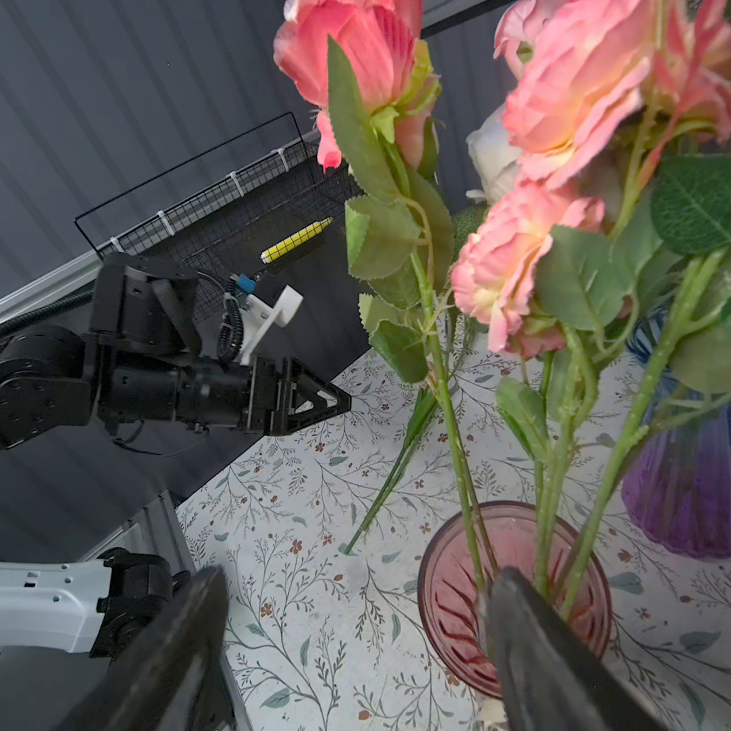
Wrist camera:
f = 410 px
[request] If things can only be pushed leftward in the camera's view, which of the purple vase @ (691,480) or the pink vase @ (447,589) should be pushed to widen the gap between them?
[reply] the pink vase
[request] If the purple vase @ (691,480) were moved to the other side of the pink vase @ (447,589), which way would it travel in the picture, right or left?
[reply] left
